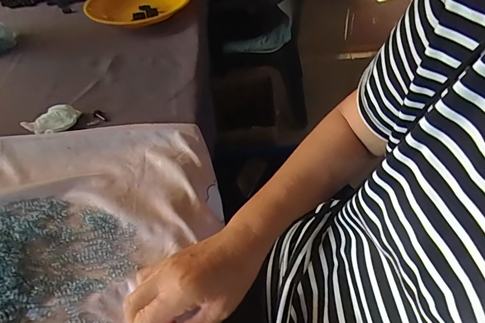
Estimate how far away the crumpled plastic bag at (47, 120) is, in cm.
58.0
